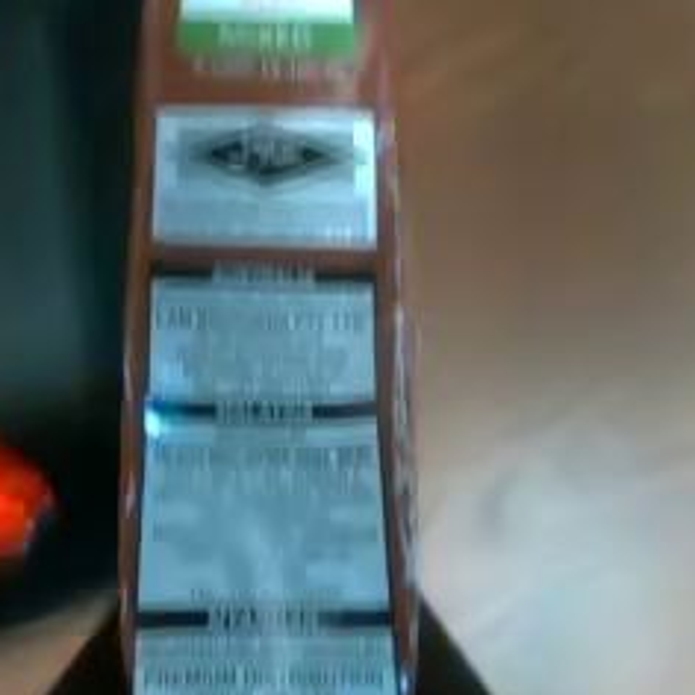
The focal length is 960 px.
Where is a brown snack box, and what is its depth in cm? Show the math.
Location: (269, 525)
Edges: (131, 269), (399, 269)
Apparent span = 399 - 131 = 268 px
Physical span ≈ 2.1 cm
Depth = focal length * physical span / apparent span = 960 * 2.1 / 268 = 7.5 cm
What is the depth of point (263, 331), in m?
0.07
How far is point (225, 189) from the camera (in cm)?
7.7
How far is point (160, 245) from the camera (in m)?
0.08
